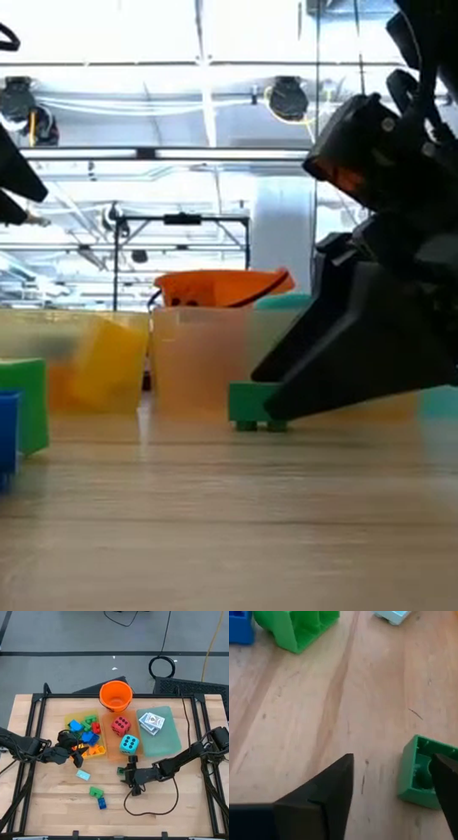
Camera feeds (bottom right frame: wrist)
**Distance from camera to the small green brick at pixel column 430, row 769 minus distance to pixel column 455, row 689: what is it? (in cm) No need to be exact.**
Depth difference is -6 centimeters.

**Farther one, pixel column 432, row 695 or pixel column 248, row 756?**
Pixel column 432, row 695 is the more distant one.

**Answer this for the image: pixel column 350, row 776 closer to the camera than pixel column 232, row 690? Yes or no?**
yes

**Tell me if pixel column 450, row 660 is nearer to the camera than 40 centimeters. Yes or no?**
yes

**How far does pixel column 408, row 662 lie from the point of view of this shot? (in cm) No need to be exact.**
17 centimeters from the camera.

